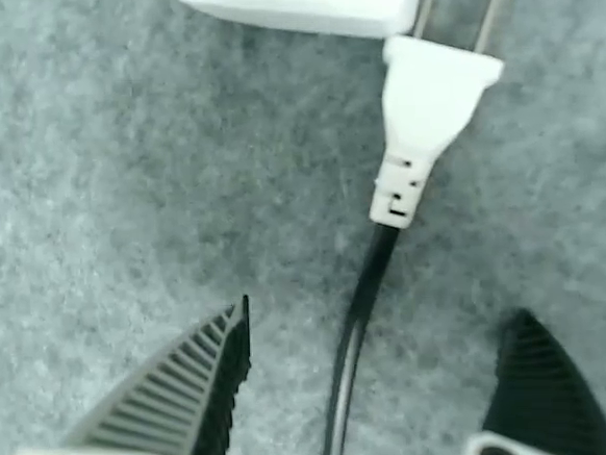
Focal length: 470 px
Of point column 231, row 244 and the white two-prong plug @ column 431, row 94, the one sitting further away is point column 231, row 244.
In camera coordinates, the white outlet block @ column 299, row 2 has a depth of 3.6 inches.
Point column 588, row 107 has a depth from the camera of 4.1 inches.
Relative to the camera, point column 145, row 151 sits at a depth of 4.9 inches.
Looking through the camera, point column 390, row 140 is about 4.1 inches away.
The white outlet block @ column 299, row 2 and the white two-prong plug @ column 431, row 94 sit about 1.3 inches from each other.
